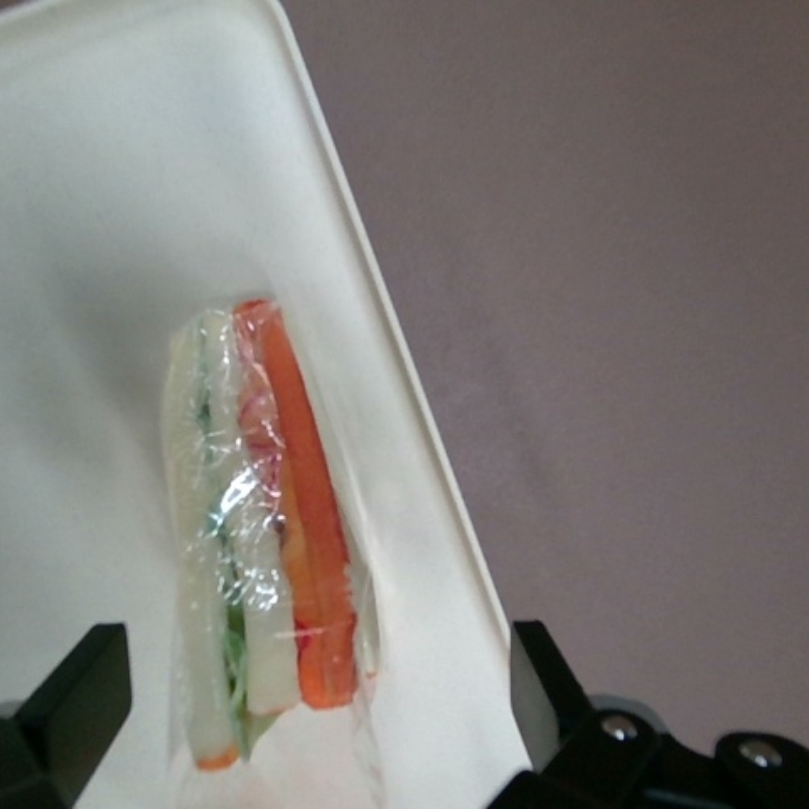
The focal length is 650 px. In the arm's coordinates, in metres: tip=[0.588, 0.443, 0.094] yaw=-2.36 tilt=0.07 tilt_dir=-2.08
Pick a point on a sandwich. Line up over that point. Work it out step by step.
Sandwich: pixel (260, 536)
Spot straight below the gripper: (325, 572)
Gap right in the picture ≈ -0.019 m
Gap up in the picture ≈ 0.012 m
Picture right, in the arm's axes = (cos(yaw), sin(yaw)) = (cos(-2.36), sin(-2.36)) = (-0.710, -0.704)
Picture up, in the arm's axes = (-sin(yaw), cos(yaw)) = (0.704, -0.710)
Move = gap right × picture right + gap up × picture up = -0.019 × (-0.710, -0.704) + 0.012 × (0.704, -0.710) = (0.022, 0.005) m
Target = tip + move = (0.588, 0.443) + (0.022, 0.005) = (0.610, 0.448) m
Distance to move = √(0.022² + 0.005²) = 0.023 m
Already lined up (within 0.02 m)? 0.023 ≥ 0.02, so no
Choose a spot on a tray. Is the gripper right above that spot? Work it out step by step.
Tray: pixel (22, 302)
Spot straight below the gripper: (325, 572)
Gap right in the picture ≈ -0.108 m
Gap up in the picture ≈ 0.084 m
Picture right, in the arm's axes = (cos(yaw), sin(yaw)) = (cos(-2.36), sin(-2.36)) = (-0.710, -0.704)
Picture up, in the arm's axes = (-sin(yaw), cos(yaw)) = (0.704, -0.710)
Move = gap right × picture right + gap up × picture up = -0.108 × (-0.710, -0.704) + 0.084 × (0.704, -0.710) = (0.136, 0.016) m
Target = tip + move = (0.588, 0.443) + (0.136, 0.016) = (0.724, 0.459) m
Distance to move = √(0.136² + 0.016²) = 0.137 m
Lined up (within 0.02 m)? 0.137 ≥ 0.02, so no
